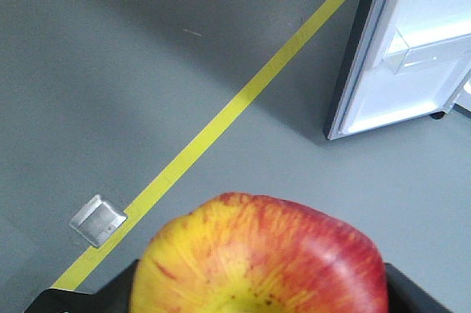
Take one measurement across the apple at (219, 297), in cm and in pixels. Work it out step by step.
True size ≈ 6.1 cm
Edge pixels: (130, 297), (386, 297)
Apparent size = 386 − 130 = 256 px
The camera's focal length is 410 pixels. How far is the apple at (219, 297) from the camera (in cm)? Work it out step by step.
Distance = focal length × true size / apparent size = 410 × 6.1 / 256 = 9.8 cm
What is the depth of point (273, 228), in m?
0.101
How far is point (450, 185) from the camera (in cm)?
120.7
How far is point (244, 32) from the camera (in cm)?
144.7
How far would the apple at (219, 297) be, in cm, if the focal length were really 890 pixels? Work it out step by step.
Distance = focal length × true size / apparent size = 890 × 6.1 / 256 = 21.2 cm
